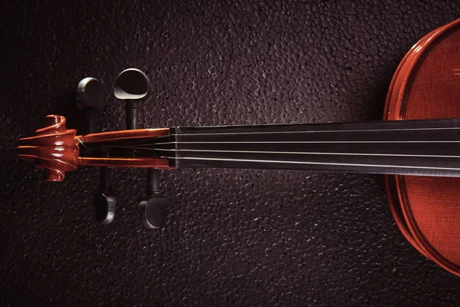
(1) i wonder if the violin scroll near (51, 148) is wider than 9 cm
Answer yes or no.
Solution: No
(2) What's the distance from my viewpoint to the violin scroll near (51, 148)? [centimeters] Just the number.
Solution: 41.4
